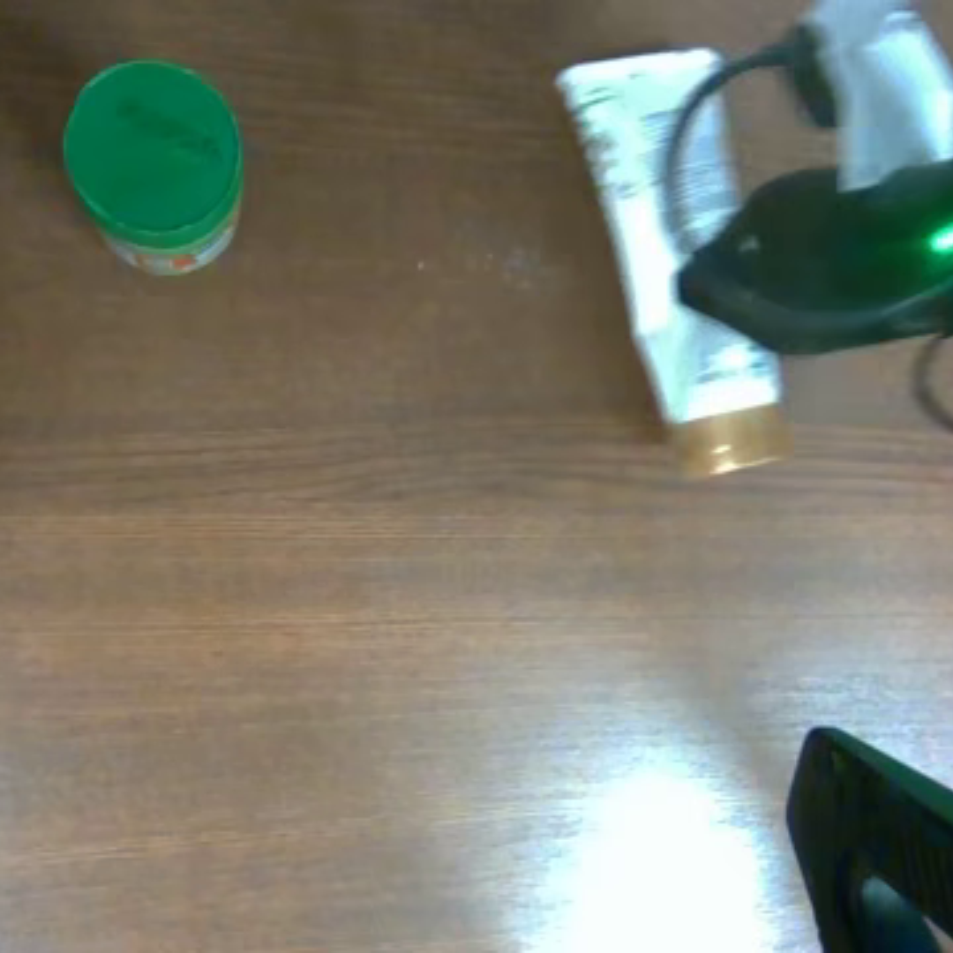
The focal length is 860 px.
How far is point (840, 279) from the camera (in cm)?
30.2
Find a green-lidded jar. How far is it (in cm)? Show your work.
Location: (149, 131)
Opposite edges: (67, 168), (242, 168)
Size in pixels = 242 - 67 = 175 px
Physical size ≈ 6.4 cm
Depth = focal length · physical size / size in pixels = 860 · 6.4 / 175 = 31.5 cm
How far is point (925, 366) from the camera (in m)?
0.474
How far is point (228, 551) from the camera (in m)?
0.416
